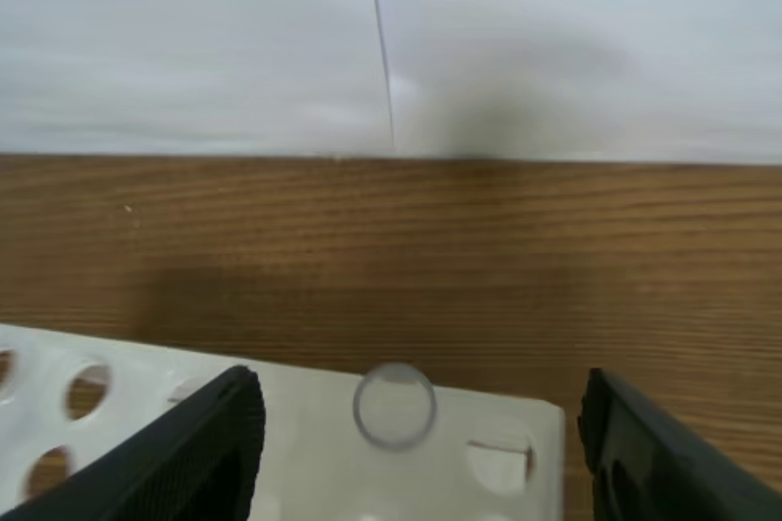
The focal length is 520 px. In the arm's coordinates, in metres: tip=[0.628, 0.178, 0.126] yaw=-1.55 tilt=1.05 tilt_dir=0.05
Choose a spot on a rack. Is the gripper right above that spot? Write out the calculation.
Rack: at (56, 416)
Where the gripper would land: (429, 447)
Gap right in the image ~ -0.107 m
Gap up in the image ~ 0.006 m
Image right, in the arm's axes = (cos(yaw), sin(yaw)) = (cos(-1.55), sin(-1.55)) = (0.021, -1.000)
Image up, in the arm's axes = (-sin(yaw), cos(yaw)) = (1.000, 0.021)
Move = gap right * image right + gap up * image up = -0.107 * (0.021, -1.000) + 0.006 * (1.000, 0.021) = (0.004, 0.107) m
Goal = tip + move = (0.628, 0.178) + (0.004, 0.107) = (0.632, 0.285) m
Length of the move = sqrt(0.004**2 + 0.107**2) = 0.107 m
Lined up (within 0.02 m)? 0.107 >= 0.02, so no
